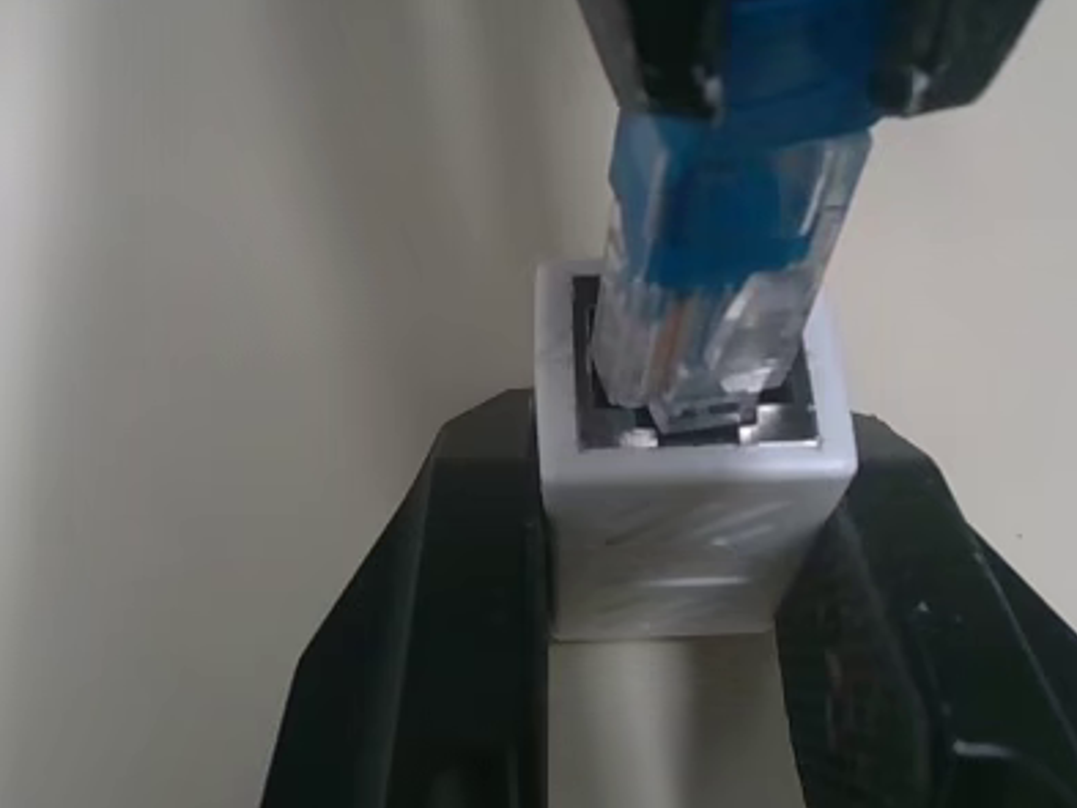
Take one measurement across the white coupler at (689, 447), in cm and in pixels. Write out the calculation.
Actual size ≈ 2.1 cm
Edge pixels: (539, 453), (854, 441)
Apparent size = √((854 − 539)² + (453 − 441)²) = 315 px
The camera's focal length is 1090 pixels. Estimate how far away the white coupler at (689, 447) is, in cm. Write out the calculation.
Depth = focal length × actual size / apparent size = 1090 × 2.1 / 315 = 7.3 cm
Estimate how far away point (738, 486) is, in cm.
7.1
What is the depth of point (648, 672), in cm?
9.4
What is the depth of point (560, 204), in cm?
11.5
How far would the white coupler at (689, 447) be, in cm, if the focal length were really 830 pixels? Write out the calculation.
Depth = focal length × actual size / apparent size = 830 × 2.1 / 315 = 5.5 cm
